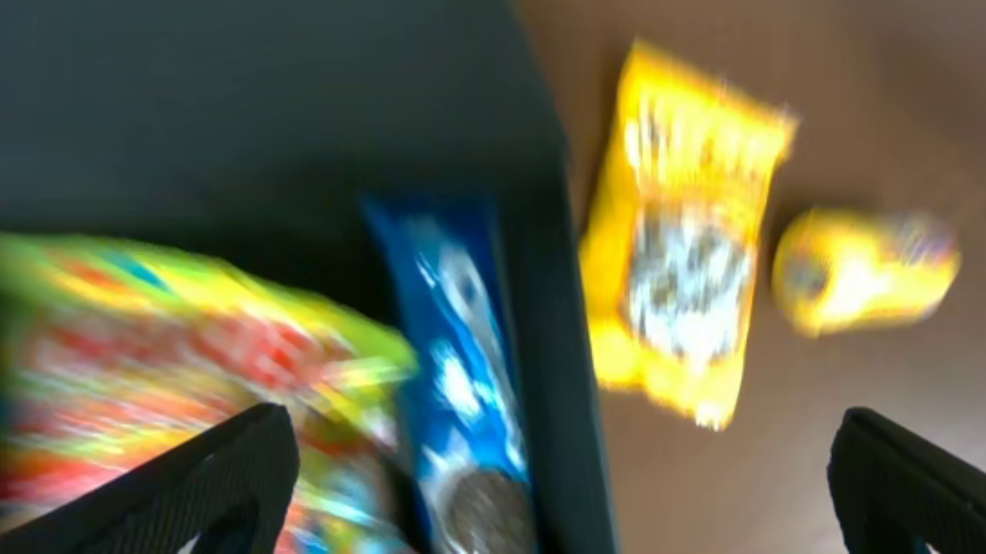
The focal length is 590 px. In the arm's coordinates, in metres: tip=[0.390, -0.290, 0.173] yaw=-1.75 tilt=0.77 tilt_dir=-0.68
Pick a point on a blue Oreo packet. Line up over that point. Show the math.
Blue Oreo packet: pixel (456, 400)
Going straight down, the gripper lands at: (390, 384)
Gap right in the picture ≈ 0.022 m
Gap up in the picture ≈ -0.005 m
Picture right, in the arm's axes = (cos(yaw), sin(yaw)) = (cos(-1.75), sin(-1.75)) = (-0.178, -0.984)
Picture up, in the arm's axes = (-sin(yaw), cos(yaw)) = (0.984, -0.178)
Move = gap right × picture right + gap up × picture up = 0.022 × (-0.178, -0.984) + (-0.005) × (0.984, -0.178) = (-0.009, -0.021) m
New position = tip + move = (0.390, -0.290) + (-0.009, -0.021) = (0.381, -0.311) m
Length of the move = √((-0.009)² + (-0.021)²) = 0.023 m
Already lined up (within 0.02 m)? 0.023 ≥ 0.02, so no
